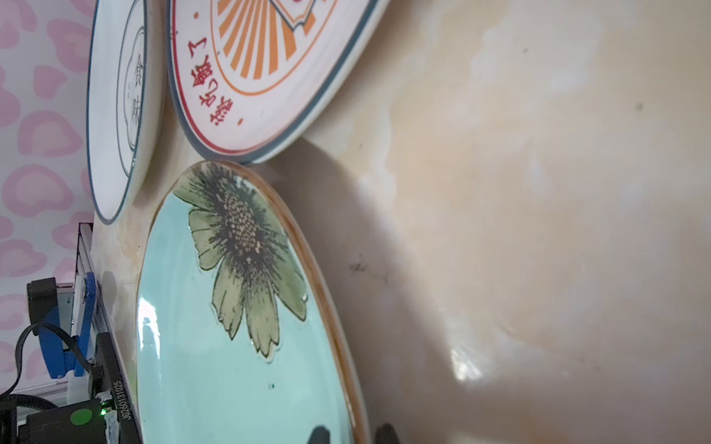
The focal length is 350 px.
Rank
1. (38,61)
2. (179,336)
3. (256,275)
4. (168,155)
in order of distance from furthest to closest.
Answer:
(38,61), (168,155), (179,336), (256,275)

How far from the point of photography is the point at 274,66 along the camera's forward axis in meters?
0.14

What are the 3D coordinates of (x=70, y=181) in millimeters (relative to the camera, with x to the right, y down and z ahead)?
(-399, -52, 484)

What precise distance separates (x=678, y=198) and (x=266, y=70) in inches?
5.45

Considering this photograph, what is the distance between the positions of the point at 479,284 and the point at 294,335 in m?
0.07

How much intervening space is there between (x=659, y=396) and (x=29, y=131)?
24.18 inches

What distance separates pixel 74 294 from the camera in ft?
1.30

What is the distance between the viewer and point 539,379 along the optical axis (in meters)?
0.07

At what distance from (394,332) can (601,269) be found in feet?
0.18

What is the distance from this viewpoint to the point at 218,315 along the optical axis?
16.2cm

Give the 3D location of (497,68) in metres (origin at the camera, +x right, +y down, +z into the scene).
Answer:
(0.033, -0.033, 0.084)

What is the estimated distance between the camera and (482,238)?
85 millimetres

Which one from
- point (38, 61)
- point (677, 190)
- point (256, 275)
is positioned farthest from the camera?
point (38, 61)

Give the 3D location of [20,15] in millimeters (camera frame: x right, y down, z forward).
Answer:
(-376, -215, 399)

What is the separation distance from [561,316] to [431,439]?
1.86 inches

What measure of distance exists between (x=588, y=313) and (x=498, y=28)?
0.06m

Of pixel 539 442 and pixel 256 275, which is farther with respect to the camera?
pixel 256 275

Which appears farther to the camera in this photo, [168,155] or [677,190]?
[168,155]

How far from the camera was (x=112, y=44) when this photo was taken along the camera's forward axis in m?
0.32

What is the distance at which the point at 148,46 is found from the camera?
210 millimetres

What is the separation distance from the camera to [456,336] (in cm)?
8.8

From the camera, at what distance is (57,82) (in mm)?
439

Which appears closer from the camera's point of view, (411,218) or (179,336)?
(411,218)
